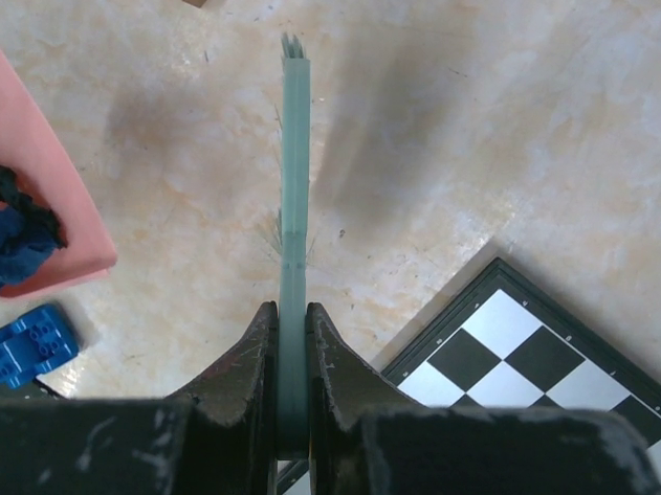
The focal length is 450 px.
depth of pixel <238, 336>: 0.371 m.
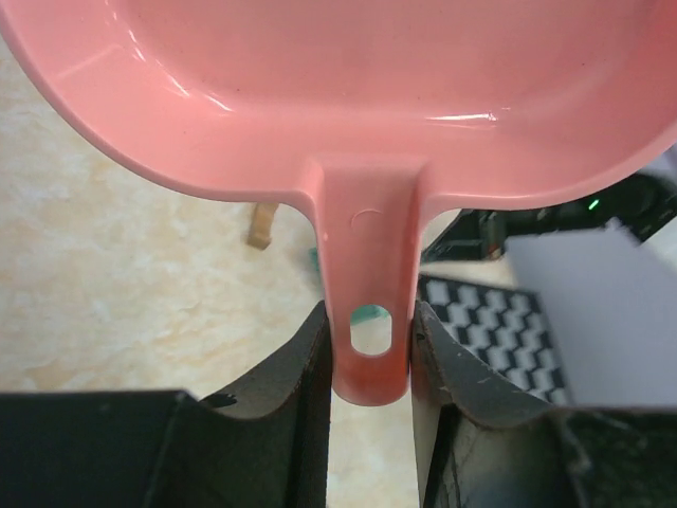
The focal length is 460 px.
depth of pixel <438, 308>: 0.721 m.
